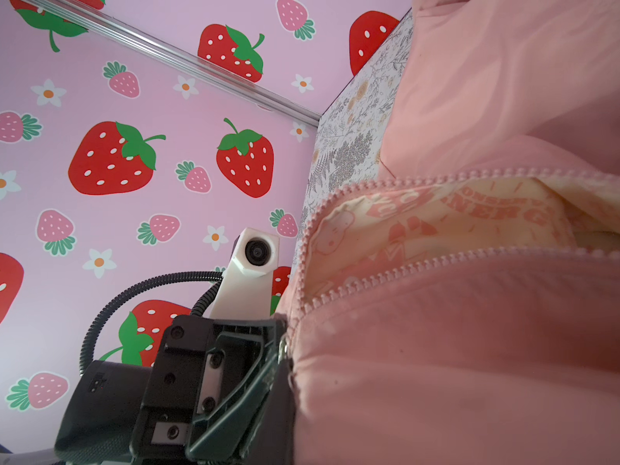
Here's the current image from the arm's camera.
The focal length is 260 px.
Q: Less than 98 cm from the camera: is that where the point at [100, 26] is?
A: Yes.
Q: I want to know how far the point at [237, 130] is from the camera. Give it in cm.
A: 74 cm.
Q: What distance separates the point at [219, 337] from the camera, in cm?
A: 15 cm.
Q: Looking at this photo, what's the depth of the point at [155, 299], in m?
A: 0.61 m.
